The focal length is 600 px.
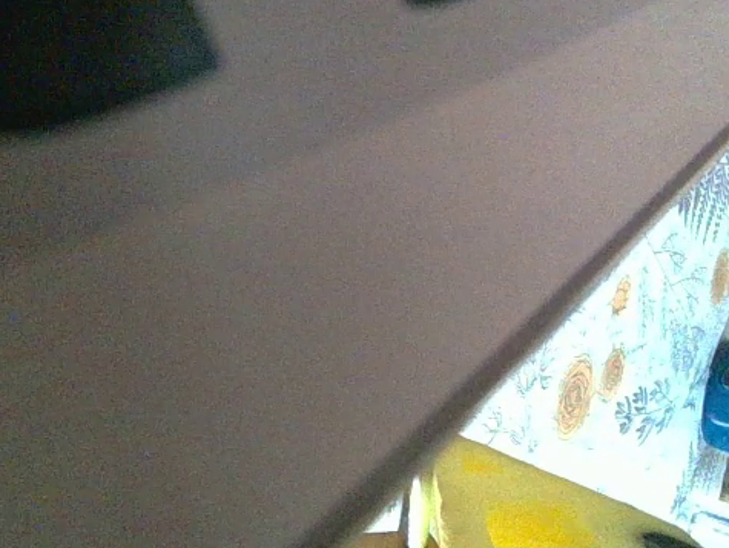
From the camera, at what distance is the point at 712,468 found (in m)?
0.493

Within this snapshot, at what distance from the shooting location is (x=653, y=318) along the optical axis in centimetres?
32.3

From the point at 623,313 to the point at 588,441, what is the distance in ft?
0.202

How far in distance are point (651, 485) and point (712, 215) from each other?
16.8cm

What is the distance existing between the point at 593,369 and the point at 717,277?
0.640 ft

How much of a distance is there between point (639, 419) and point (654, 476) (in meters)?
0.066

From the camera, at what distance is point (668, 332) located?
0.348 meters

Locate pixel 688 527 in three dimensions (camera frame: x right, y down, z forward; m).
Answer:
(0.225, 0.176, 0.434)

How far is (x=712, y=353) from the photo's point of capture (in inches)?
17.03

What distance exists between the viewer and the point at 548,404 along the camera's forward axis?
244 millimetres

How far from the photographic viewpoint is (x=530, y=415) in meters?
0.232

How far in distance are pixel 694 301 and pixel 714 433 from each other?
12.0 cm

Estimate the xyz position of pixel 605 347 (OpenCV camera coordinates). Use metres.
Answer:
(0.109, 0.033, 0.279)

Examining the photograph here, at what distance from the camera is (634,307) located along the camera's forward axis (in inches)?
11.74

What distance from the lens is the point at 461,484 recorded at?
76mm

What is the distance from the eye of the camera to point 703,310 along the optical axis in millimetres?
397

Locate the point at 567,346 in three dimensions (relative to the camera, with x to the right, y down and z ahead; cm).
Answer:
(8.1, 2.9, 24.7)
